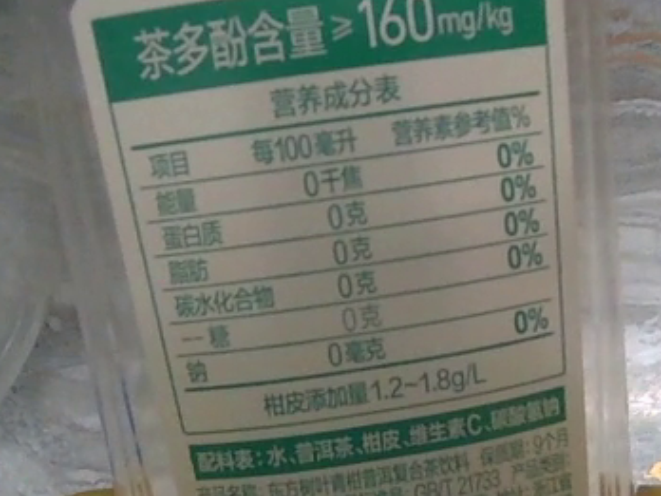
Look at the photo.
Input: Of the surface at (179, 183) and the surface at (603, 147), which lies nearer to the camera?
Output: the surface at (179, 183)
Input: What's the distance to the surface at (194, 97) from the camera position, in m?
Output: 0.074 metres
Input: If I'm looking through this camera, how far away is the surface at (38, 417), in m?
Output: 0.140 metres
